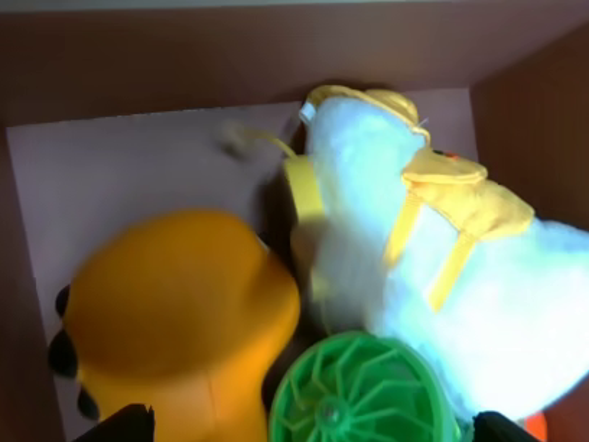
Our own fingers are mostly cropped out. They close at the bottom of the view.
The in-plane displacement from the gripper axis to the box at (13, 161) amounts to 10.6 centimetres left and 3.2 centimetres up.
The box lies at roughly 16.4 centimetres from the camera.
